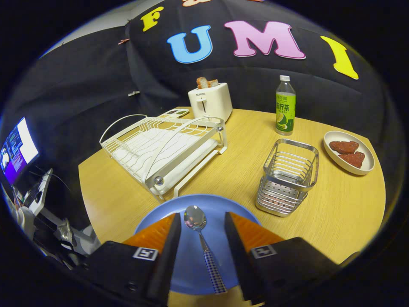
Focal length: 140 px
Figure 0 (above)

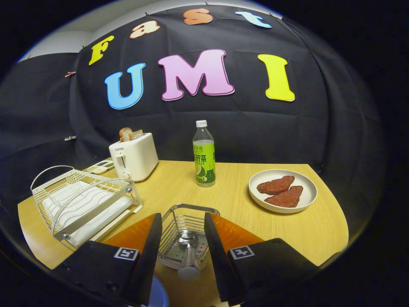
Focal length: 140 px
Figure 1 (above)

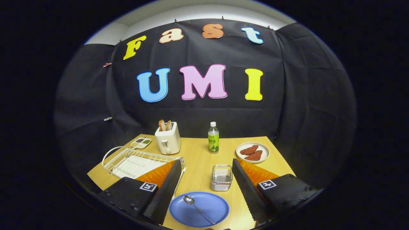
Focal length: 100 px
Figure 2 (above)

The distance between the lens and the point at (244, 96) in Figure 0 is 65.3 cm.
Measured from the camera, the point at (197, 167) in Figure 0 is 32.7 cm away.
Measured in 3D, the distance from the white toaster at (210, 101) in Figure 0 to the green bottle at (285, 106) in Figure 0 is 24.6 cm.
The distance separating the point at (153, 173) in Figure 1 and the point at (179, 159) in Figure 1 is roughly 19.9 cm.
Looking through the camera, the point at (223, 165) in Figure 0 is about 34.0 cm away.
